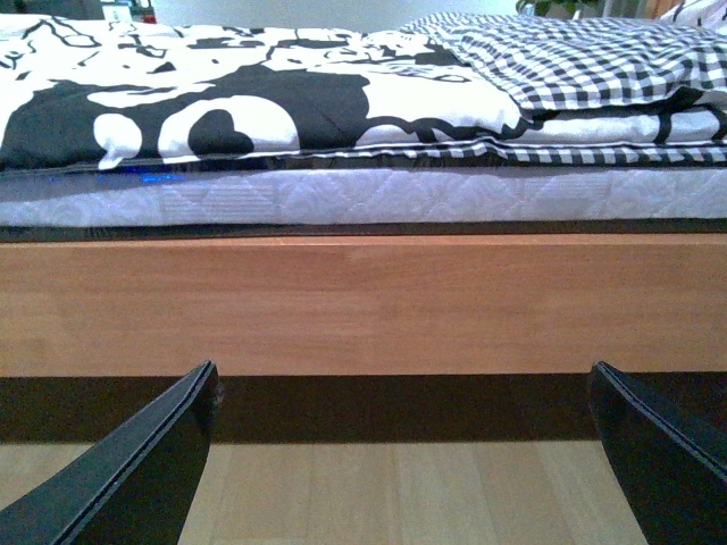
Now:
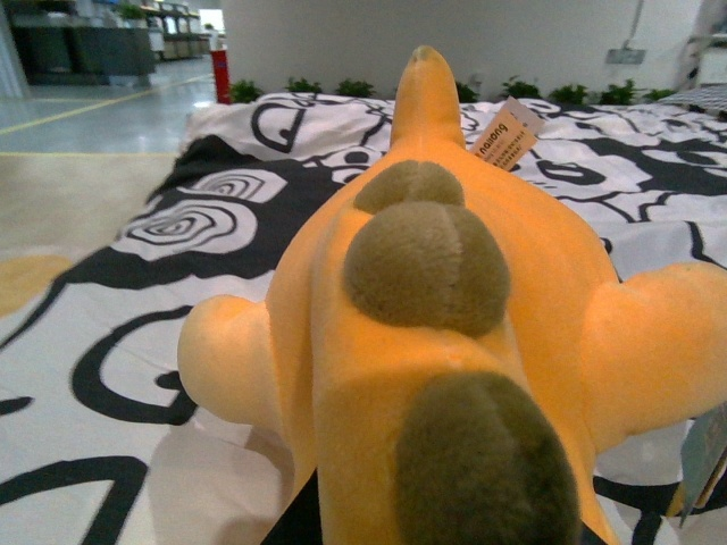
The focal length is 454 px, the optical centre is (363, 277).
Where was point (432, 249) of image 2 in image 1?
out of view
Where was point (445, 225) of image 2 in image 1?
out of view
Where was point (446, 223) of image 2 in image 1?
out of view
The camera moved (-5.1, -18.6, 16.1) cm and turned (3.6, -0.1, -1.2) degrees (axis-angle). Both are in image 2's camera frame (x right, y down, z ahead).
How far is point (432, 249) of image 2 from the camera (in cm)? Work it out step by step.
In image 1: out of view, so can't triangulate
Depth by eye ≈ 6.1 cm
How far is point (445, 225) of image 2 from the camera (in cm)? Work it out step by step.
In image 1: out of view, so can't triangulate
Depth by eye ≈ 6.4 cm
